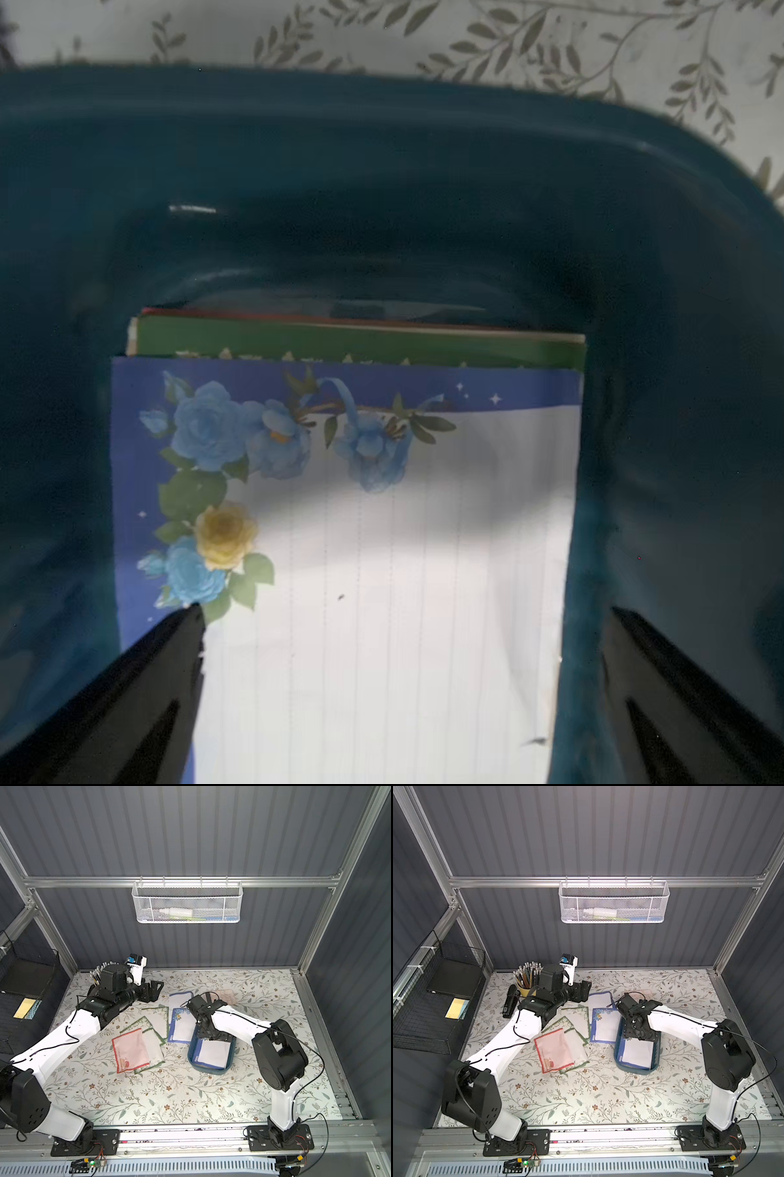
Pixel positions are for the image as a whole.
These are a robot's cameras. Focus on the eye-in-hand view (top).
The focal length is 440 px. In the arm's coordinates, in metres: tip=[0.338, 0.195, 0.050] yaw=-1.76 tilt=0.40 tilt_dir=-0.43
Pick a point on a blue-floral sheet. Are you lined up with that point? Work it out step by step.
Blue-floral sheet: pixel (396, 545)
Where the gripper would land: (399, 559)
Gap right in the picture ≈ -0.001 m
Gap up in the picture ≈ 0.004 m
Picture right, in the arm's axes = (cos(yaw), sin(yaw)) = (cos(-1.76), sin(-1.76)) = (-0.188, -0.982)
Picture up, in the arm's axes = (-sin(yaw), cos(yaw)) = (0.982, -0.188)
Move = gap right × picture right + gap up × picture up = -0.001 × (-0.188, -0.982) + 0.004 × (0.982, -0.188) = (0.004, 0.000) m
Goal = tip + move = (0.338, 0.195) + (0.004, 0.000) = (0.342, 0.195) m
Distance to move = √(0.004² + 0.000²) = 0.004 m
Lined up (within 0.02 m)? 0.004 < 0.02, so yes
